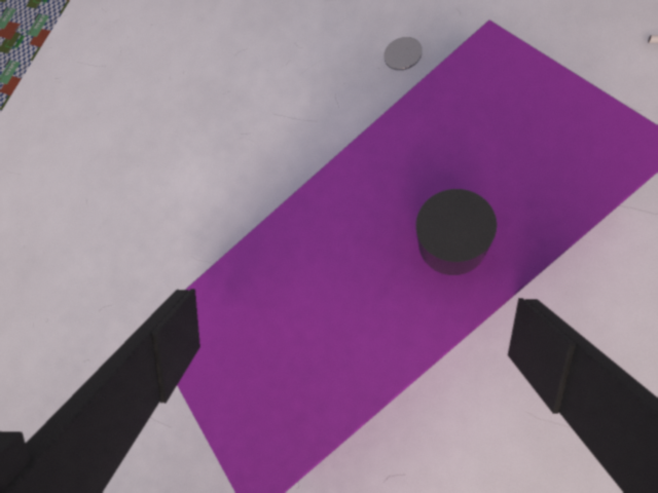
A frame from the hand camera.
**From the camera, how far is the box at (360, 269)? In inches, please.**
~5.8 inches.

**How far left/right must the TCP travel to sit in line with the cap at (455, 231)? In inches, please.**
Right 1.2 inches.

**The coin at (403, 53): still ahead of the fingertips after they advance 2.5 inches in the direction they face? Answer yes or no.**
Yes.

**fingers to the spot at (335, 190) how far
In inches, please.**
~2.3 inches.

**How far left or right, up or down, and forward or back must the fingertips move to reach the spot at (318, 220)? In inches, please.**
Left 0.6 inches, up 1.1 inches, forward 1.5 inches.

